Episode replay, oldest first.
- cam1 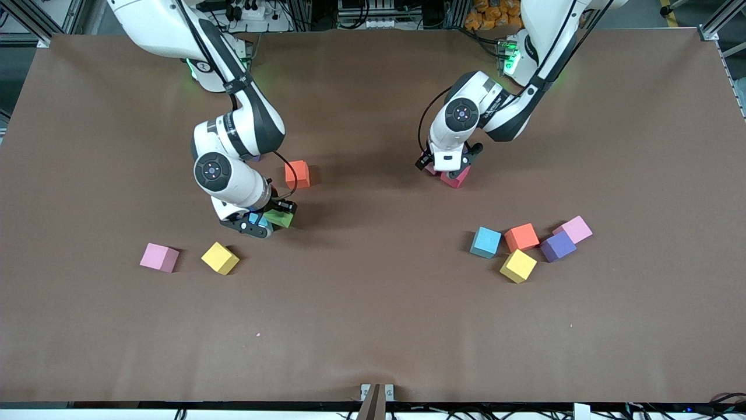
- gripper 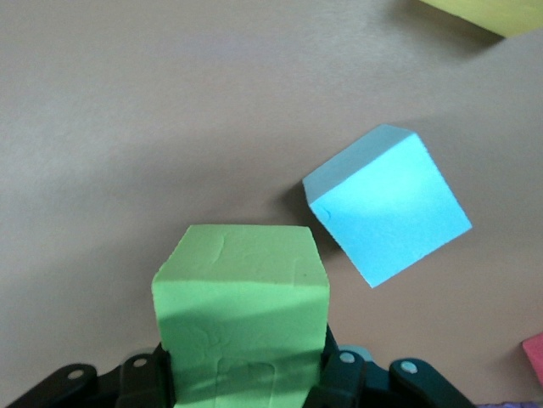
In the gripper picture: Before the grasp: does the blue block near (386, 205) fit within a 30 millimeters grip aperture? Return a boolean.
false

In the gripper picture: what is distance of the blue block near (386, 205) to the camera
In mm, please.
161 millimeters

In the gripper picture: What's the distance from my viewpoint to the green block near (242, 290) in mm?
106 millimeters

